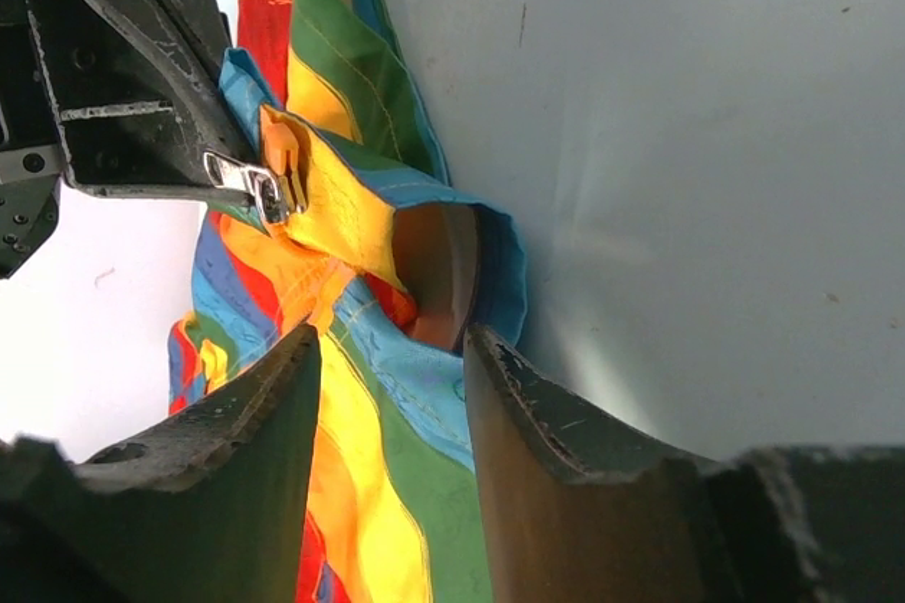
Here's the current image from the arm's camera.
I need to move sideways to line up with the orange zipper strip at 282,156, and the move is 2.1 cm left.
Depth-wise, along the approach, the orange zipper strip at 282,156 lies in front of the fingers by 1.3 cm.
